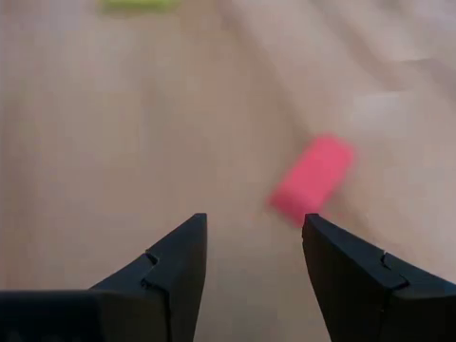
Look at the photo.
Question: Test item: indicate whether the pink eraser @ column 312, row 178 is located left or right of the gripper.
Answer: right

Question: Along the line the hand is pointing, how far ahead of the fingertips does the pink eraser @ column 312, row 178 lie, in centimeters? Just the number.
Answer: 3.3

